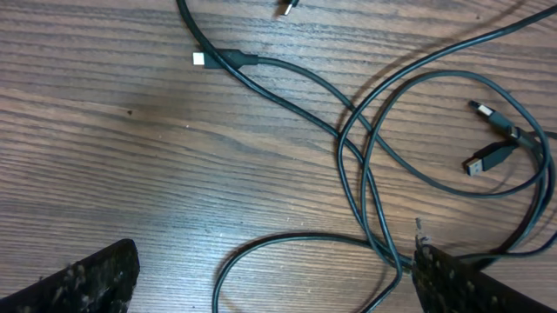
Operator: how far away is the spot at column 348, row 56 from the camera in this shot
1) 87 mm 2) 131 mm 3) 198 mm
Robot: 3) 198 mm
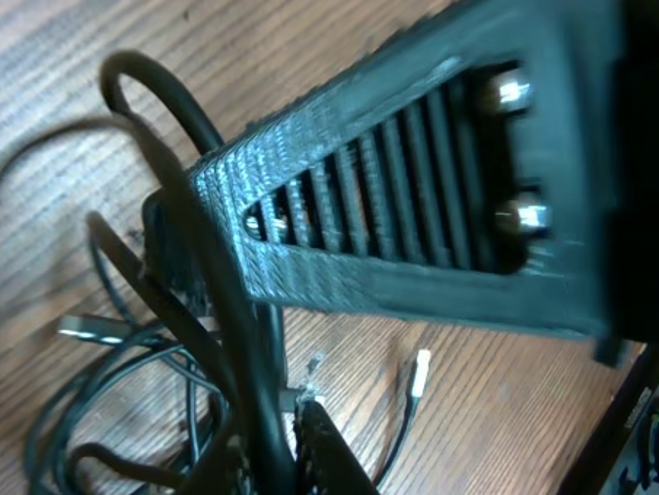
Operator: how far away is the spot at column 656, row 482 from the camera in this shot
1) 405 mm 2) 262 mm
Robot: 1) 405 mm
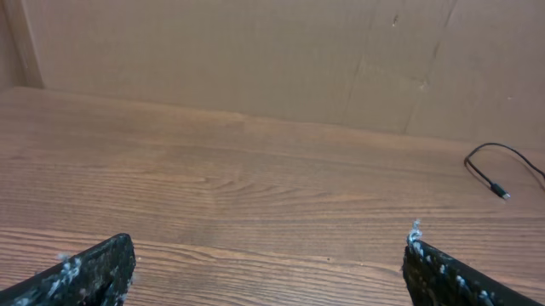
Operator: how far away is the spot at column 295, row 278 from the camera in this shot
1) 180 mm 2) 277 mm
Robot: 2) 277 mm
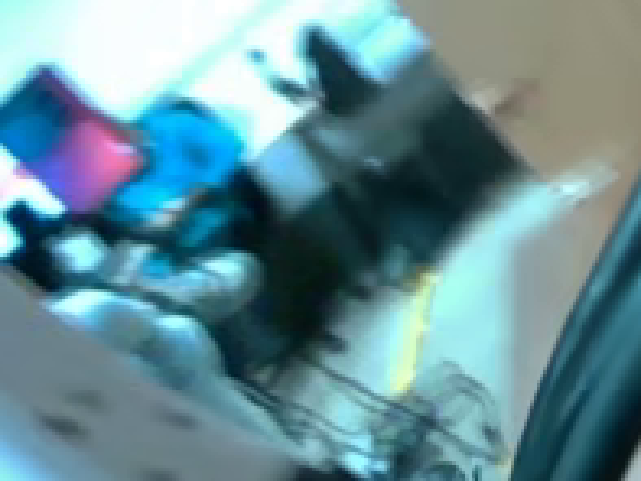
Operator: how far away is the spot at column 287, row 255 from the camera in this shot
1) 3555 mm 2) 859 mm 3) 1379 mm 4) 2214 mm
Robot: 1) 3555 mm
